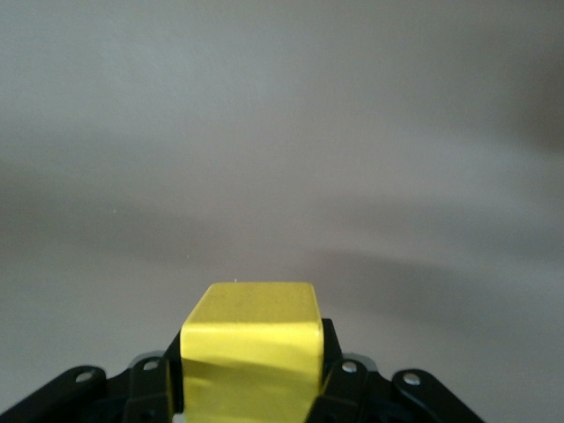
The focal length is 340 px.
Is the surface at (x=214, y=161) less than 440 mm from the camera? Write 1 for yes and 0 for no. Answer: 1
Along the camera's depth axis, how much farther is the surface at (x=464, y=330) than the surface at (x=346, y=64) (mm)? Answer: 45 mm
Identify whichever of the surface at (x=33, y=411) and the surface at (x=25, y=391) lies farther from the camera. Answer: The surface at (x=25, y=391)
Which one is more distant from the lens: the surface at (x=336, y=17) or the surface at (x=333, y=239)? Answer: The surface at (x=333, y=239)
